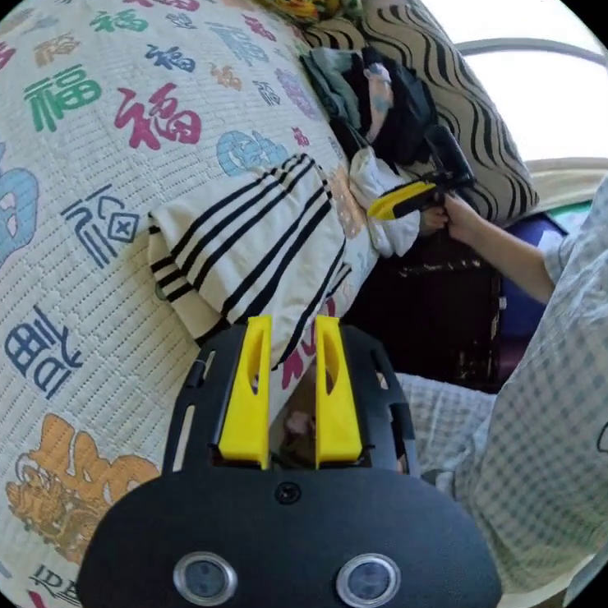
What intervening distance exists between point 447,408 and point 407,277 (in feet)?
1.678

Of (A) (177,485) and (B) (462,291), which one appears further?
(B) (462,291)

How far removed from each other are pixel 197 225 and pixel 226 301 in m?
0.068

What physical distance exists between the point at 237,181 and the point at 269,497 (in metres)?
0.255

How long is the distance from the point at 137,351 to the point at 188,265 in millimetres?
93

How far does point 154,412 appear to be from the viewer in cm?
17.7

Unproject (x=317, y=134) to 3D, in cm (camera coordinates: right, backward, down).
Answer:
(3.5, -44.3, -38.4)

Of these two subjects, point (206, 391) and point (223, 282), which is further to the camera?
point (223, 282)

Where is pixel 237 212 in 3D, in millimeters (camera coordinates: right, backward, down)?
(-61, -202, -87)

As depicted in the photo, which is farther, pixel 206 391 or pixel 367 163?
pixel 367 163

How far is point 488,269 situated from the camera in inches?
22.80

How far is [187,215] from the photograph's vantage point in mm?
170

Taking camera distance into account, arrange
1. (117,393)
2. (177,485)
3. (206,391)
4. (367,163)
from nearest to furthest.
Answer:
(177,485) < (206,391) < (117,393) < (367,163)

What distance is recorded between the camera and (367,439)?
0.204ft

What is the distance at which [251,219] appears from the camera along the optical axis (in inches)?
8.29

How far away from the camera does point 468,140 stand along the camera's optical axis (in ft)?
1.934

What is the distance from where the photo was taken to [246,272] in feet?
0.649

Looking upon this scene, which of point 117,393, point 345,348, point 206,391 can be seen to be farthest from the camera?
point 117,393

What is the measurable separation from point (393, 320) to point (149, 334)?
0.835 m

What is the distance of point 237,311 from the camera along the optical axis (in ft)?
0.616

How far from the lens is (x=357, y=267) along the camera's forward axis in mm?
506

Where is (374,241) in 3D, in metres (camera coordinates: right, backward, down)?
(0.188, -0.589, -0.168)

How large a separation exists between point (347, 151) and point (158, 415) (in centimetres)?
70.0
